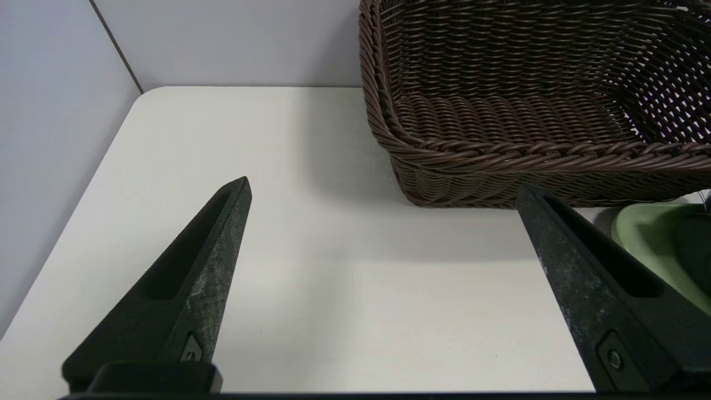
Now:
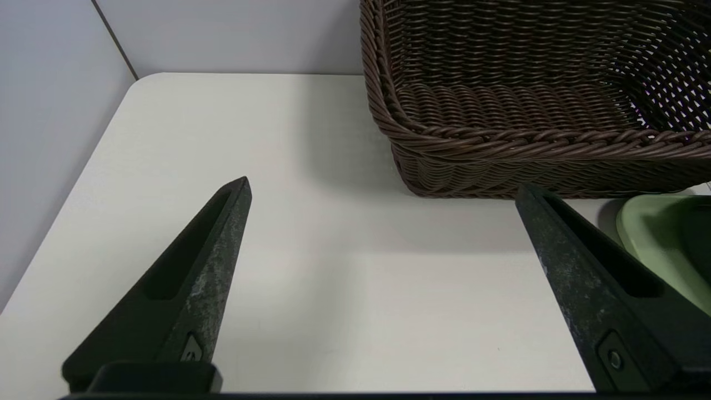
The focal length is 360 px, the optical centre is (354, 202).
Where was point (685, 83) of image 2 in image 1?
[676, 94]
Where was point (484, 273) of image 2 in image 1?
[482, 281]
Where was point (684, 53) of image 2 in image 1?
[675, 65]
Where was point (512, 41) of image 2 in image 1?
[507, 54]
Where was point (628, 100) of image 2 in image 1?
[622, 111]
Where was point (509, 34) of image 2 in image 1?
[504, 47]
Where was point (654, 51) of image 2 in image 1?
[646, 63]
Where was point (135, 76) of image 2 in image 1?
[140, 90]
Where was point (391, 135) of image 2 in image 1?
[389, 149]
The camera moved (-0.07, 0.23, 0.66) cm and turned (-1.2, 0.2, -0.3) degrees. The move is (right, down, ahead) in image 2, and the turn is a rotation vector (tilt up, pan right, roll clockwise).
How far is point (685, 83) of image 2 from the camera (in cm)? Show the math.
Same point in image 1: (676, 94)
Lens distortion: small
Corrected for the turn = (676, 94) rotated by (1.2, -0.2, 0.3) degrees = (676, 88)
Disparity in x = 676 − 685 = -9 px, too small to triangulate
Estimated depth ≈ 30.2 cm
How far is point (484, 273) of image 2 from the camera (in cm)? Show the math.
Same point in image 1: (482, 281)
Lens distortion: small
Corrected for the turn = (482, 281) rotated by (1.2, -0.2, 0.3) degrees = (480, 274)
Disparity in x = 480 − 484 = -4 px, too small to triangulate
Estimated depth ≈ 25.3 cm
